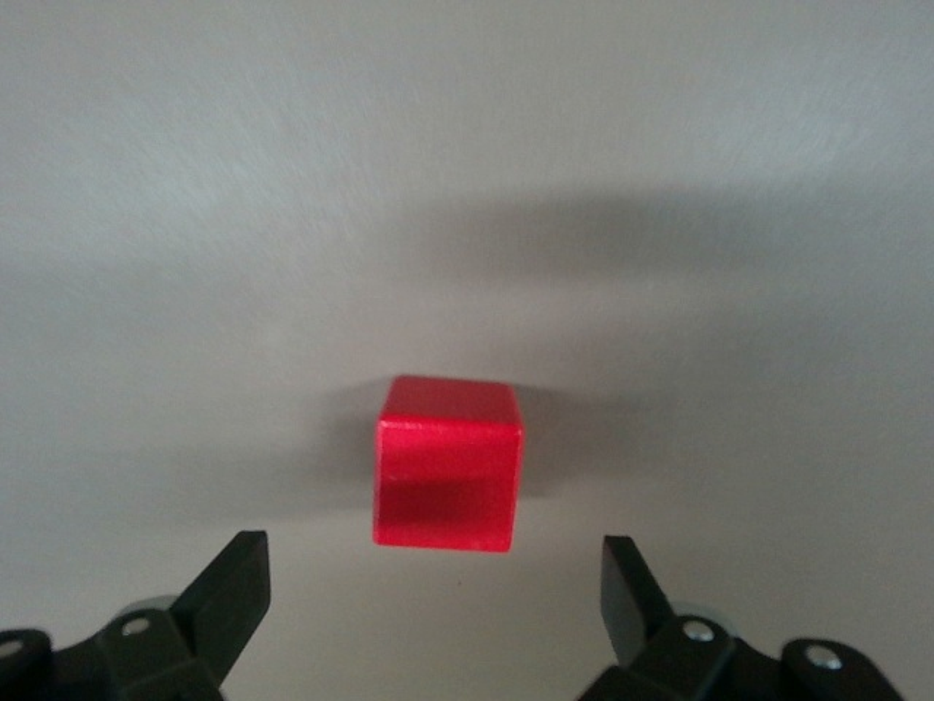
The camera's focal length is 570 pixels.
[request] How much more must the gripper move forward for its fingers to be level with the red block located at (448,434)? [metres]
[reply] Still 0.035 metres.
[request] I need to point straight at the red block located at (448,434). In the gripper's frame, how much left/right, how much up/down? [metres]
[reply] The gripper should go 0.002 metres right and 0.032 metres up.
